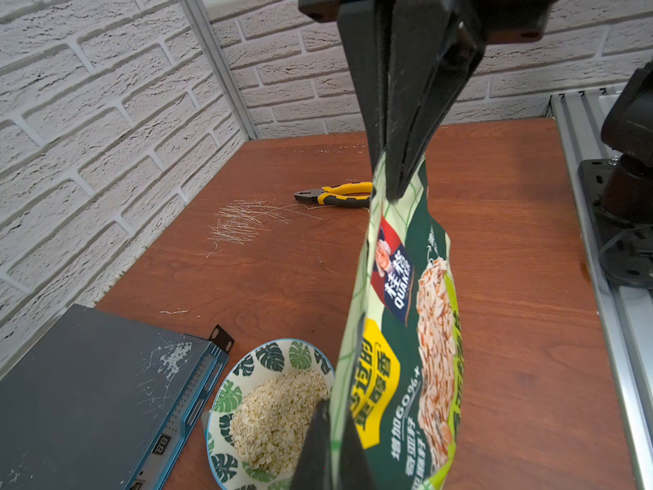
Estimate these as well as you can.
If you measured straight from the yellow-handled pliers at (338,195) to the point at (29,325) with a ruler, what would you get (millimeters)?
535
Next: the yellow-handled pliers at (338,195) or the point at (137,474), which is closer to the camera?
point at (137,474)
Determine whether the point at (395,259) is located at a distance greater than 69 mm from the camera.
yep
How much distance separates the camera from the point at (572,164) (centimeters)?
40.7
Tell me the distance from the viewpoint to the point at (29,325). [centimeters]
44.8
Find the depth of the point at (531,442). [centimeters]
21.8
